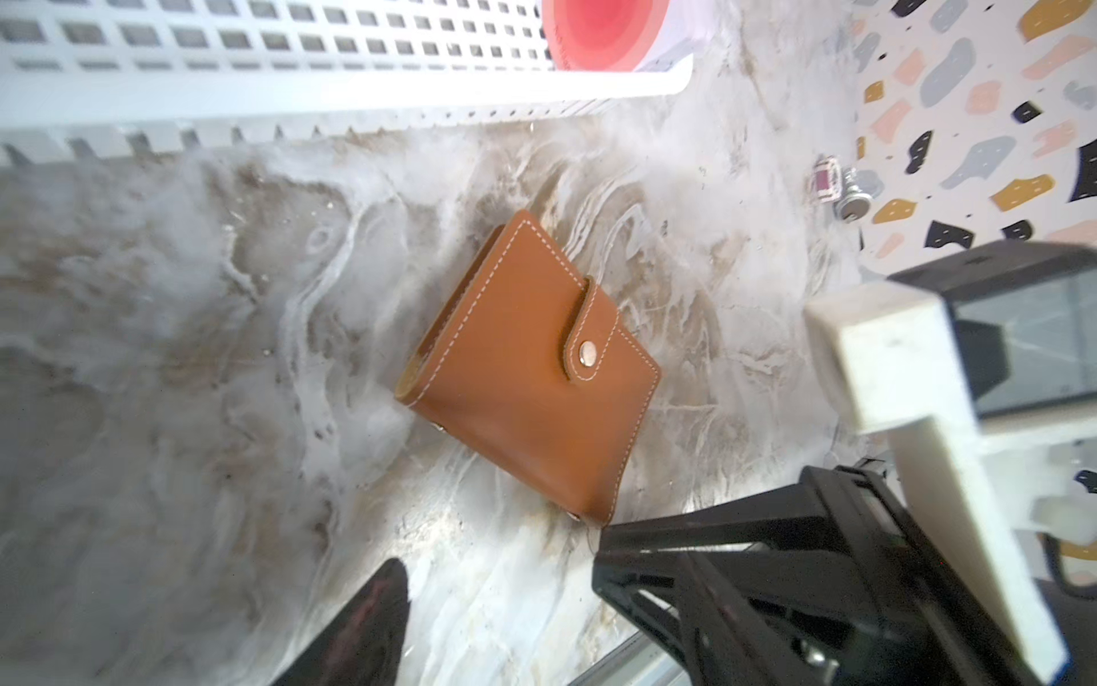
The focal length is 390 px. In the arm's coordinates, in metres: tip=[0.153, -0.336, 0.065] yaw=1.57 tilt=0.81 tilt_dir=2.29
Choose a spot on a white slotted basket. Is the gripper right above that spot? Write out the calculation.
White slotted basket: at (165, 87)
Spot straight below the gripper: (441, 517)
Error right in the picture ≈ -0.068 m
Error up in the picture ≈ 0.094 m
Picture right, in the arm's axes = (cos(yaw), sin(yaw)) = (cos(1.57), sin(1.57)) = (0.001, 1.000)
Picture up, in the arm's axes = (-sin(yaw), cos(yaw)) = (-1.000, 0.001)
Move = error right · picture right + error up · picture up = -0.068 · (0.001, 1.000) + 0.094 · (-1.000, 0.001) = (-0.094, -0.068) m
Goal = tip + move = (0.153, -0.336) + (-0.094, -0.068) = (0.059, -0.404) m
Length of the move = √((-0.094)² + (-0.068)²) = 0.116 m
Lined up (within 0.02 m)? 0.116 ≥ 0.02, so no
